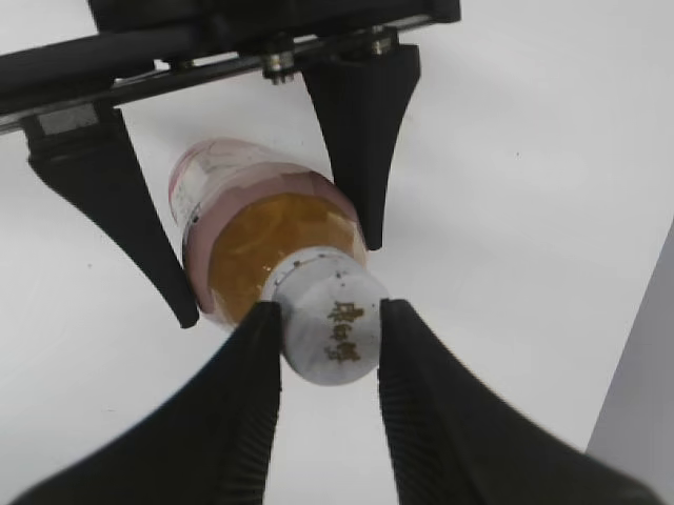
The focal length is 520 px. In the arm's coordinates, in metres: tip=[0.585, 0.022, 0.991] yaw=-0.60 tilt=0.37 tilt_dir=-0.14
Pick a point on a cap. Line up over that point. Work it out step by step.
Cap: at (331, 324)
Going straight down, the gripper lands at: (334, 341)
Offset right in the image ≈ -0.001 m
Offset up in the image ≈ 0.004 m
Image right, in the arm's axes = (cos(yaw), sin(yaw)) = (cos(-0.60), sin(-0.60)) = (0.825, -0.565)
Image up, in the arm's axes = (-sin(yaw), cos(yaw)) = (0.565, 0.825)
Move = offset right × image right + offset up × image up = -0.001 × (0.825, -0.565) + 0.004 × (0.565, 0.825) = (0.001, 0.004) m
Goal = tip + move = (0.585, 0.022) + (0.001, 0.004) = (0.586, 0.026) m
Distance to move = √(0.001² + 0.004²) = 0.004 m
Lined up before the move (within 0.02 m)? 0.004 < 0.02, so yes
